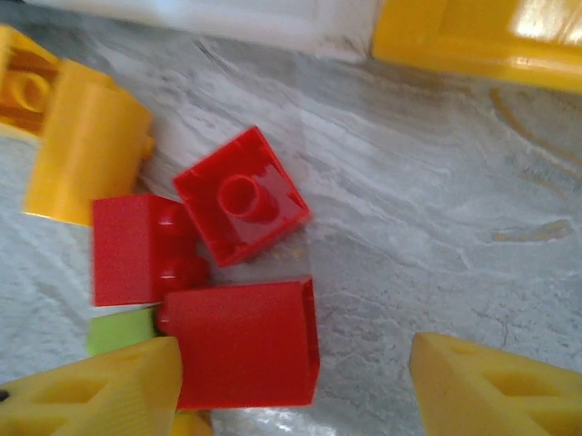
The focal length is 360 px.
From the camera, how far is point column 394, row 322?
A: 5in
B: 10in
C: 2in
A
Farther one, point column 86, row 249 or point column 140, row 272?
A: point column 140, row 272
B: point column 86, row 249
B
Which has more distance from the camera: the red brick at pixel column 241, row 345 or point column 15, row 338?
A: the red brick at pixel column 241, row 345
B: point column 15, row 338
B
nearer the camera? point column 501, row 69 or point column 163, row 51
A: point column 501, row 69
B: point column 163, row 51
A
